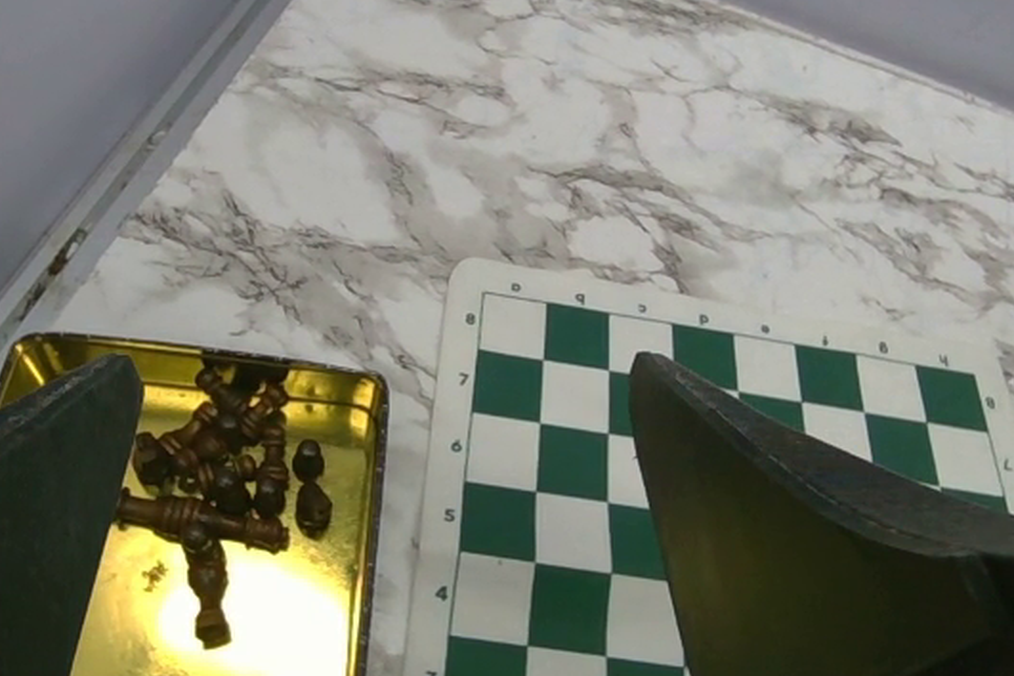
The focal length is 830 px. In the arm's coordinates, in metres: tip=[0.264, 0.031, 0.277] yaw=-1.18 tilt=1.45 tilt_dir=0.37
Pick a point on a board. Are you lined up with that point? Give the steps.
Board: at (541, 615)
Spot straight below the gripper: (329, 631)
Offset right in the image ≈ 0.098 m
Offset up in the image ≈ 0.008 m
Image right, in the arm's axes = (cos(yaw), sin(yaw)) = (cos(-1.18), sin(-1.18)) = (0.381, -0.925)
Image up, in the arm's axes = (-sin(yaw), cos(yaw)) = (0.925, 0.381)
Move = offset right × image right + offset up × image up = 0.098 × (0.381, -0.925) + 0.008 × (0.925, 0.381) = (0.045, -0.088) m
Goal = tip + move = (0.264, 0.031) + (0.045, -0.088) = (0.309, -0.057) m
Distance to move = √(0.045² + (-0.088)²) = 0.099 m
Lined up (within 0.02 m)? 0.099 ≥ 0.02, so no
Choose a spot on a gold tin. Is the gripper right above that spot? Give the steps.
Gold tin: at (287, 669)
Spot straight below the gripper: (329, 631)
Offset right in the image ≈ -0.017 m
Offset up in the image ≈ -0.016 m
Image right, in the arm's axes = (cos(yaw), sin(yaw)) = (cos(-1.18), sin(-1.18)) = (0.381, -0.925)
Image up, in the arm's axes = (-sin(yaw), cos(yaw)) = (0.925, 0.381)
Move = offset right × image right + offset up × image up = -0.017 × (0.381, -0.925) + (-0.016) × (0.925, 0.381) = (-0.021, 0.010) m
Goal = tip + move = (0.264, 0.031) + (-0.021, 0.010) = (0.243, 0.041) m
Distance to move = √((-0.021)² + 0.010²) = 0.023 m
Lined up (within 0.02 m)? 0.023 ≥ 0.02, so no
